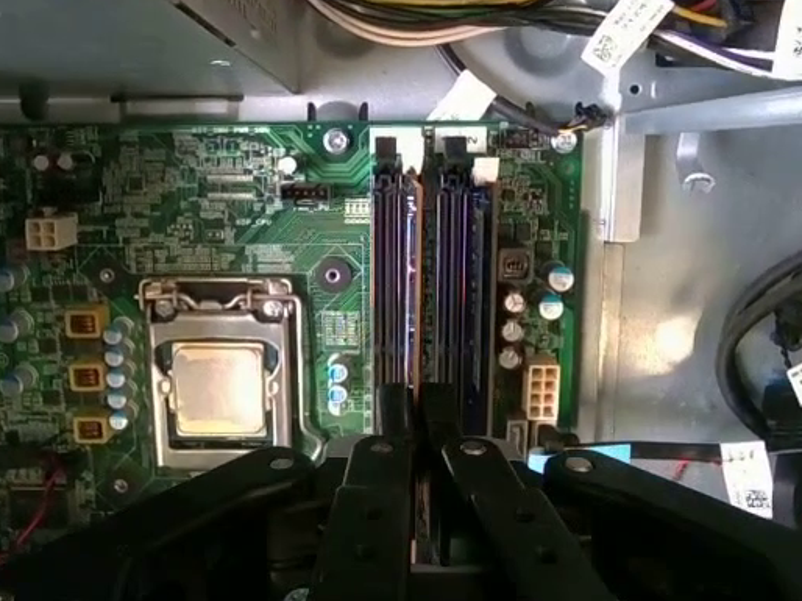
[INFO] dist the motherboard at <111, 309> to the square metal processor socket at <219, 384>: 4.4 cm
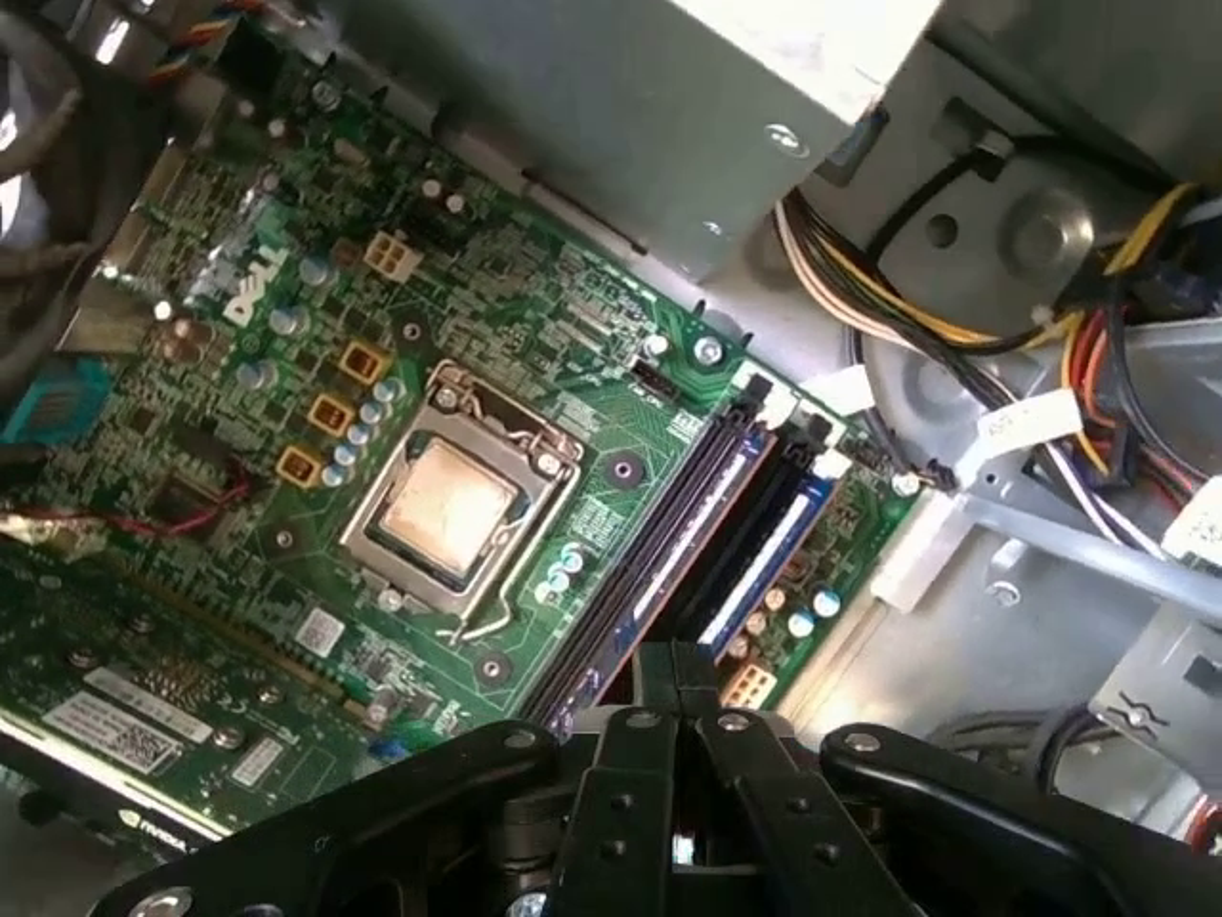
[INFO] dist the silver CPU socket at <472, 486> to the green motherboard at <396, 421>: 3.0 cm
